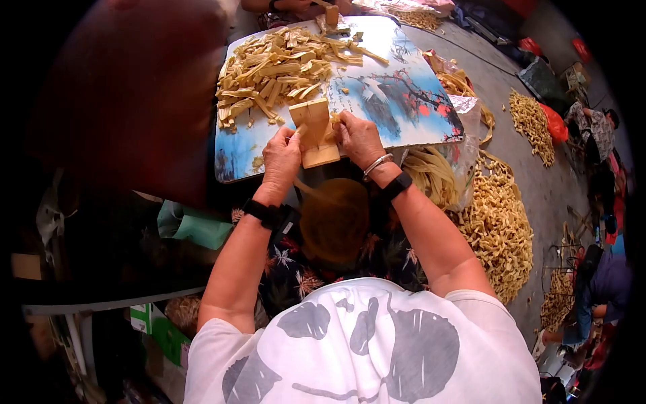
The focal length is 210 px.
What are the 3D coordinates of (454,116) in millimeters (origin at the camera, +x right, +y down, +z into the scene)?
(320, -252, 383)

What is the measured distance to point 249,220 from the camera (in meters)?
0.295

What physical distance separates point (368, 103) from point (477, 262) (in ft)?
1.262

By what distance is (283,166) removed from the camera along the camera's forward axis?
1.043ft

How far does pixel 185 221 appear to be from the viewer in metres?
0.541

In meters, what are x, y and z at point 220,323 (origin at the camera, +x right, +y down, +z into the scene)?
(-0.134, 0.136, 0.225)

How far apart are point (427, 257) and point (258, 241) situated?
10.32 inches

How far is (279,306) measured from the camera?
16.98 inches

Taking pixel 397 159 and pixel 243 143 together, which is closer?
pixel 243 143

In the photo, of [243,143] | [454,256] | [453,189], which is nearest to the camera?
[454,256]

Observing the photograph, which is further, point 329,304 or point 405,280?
point 405,280

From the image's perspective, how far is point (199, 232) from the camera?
0.671 m

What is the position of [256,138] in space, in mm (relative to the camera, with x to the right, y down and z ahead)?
(-144, -179, 415)

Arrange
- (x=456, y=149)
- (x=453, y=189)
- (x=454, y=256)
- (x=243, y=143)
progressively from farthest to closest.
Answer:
(x=453, y=189), (x=456, y=149), (x=243, y=143), (x=454, y=256)

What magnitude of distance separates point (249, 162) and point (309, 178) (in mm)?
503

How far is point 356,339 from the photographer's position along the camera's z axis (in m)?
0.238

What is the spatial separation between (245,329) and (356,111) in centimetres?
46.1

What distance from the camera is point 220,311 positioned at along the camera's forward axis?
0.247m

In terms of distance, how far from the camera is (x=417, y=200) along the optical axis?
0.296 metres

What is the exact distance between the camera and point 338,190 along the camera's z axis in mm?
715

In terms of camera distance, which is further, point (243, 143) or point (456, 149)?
point (456, 149)

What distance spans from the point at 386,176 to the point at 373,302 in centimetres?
19.4

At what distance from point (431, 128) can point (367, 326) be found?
418mm
